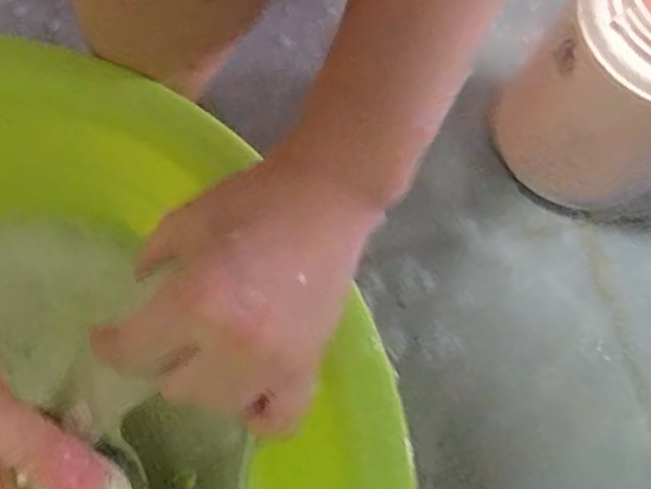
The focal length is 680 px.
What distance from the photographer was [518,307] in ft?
1.733

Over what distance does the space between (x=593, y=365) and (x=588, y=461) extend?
65 mm

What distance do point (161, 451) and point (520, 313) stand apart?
28.4cm

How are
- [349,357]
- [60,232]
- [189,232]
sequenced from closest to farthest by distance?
[189,232], [349,357], [60,232]

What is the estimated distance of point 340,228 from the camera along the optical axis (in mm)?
282

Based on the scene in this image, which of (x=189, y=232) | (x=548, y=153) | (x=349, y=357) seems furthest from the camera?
(x=548, y=153)

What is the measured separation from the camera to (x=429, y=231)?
0.529 metres

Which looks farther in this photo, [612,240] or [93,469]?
[612,240]

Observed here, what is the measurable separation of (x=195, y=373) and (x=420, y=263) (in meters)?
0.276

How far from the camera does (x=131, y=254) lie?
0.451 metres

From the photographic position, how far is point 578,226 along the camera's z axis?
1.788ft

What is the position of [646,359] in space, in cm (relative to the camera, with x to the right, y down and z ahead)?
(22.1, 7.8, 52.4)

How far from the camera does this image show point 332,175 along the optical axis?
282 millimetres

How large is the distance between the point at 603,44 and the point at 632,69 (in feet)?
0.069

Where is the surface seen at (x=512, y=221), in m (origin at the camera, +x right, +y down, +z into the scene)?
(0.139, -0.020, 0.543)

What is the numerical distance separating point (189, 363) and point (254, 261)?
0.168 ft

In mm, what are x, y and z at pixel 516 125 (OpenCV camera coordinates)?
(136, -88, 510)

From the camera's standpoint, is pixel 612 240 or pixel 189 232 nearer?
pixel 189 232

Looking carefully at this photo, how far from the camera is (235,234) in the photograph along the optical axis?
0.266 meters

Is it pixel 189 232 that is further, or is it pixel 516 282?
pixel 516 282

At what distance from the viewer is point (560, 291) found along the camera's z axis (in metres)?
0.535

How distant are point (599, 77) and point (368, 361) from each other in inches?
8.92

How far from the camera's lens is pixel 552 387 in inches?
20.12
